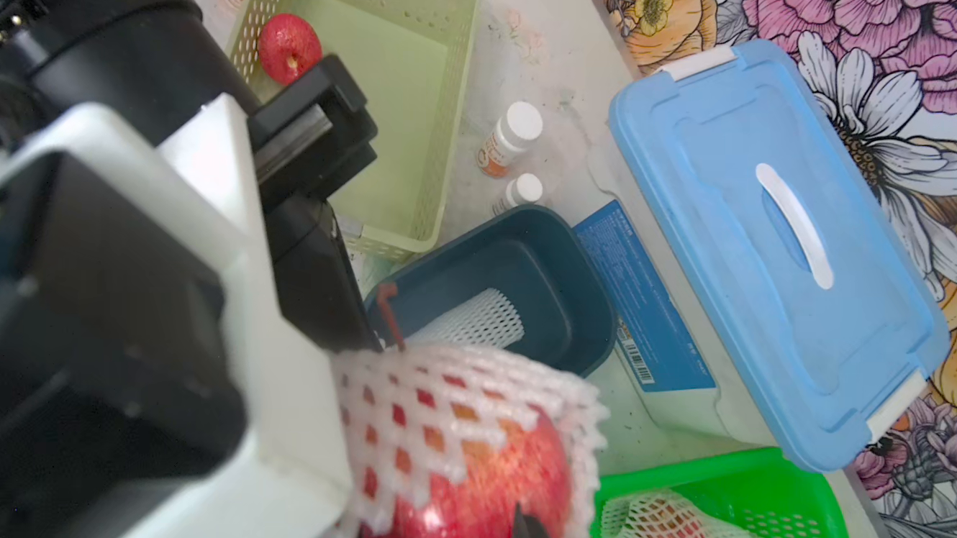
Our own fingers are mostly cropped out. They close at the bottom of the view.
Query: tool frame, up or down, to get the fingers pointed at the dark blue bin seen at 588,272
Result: down
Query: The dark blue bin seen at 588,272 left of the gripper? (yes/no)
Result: no
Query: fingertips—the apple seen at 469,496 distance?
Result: 0.9cm
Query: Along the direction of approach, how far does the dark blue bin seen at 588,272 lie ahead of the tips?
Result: 37.4cm
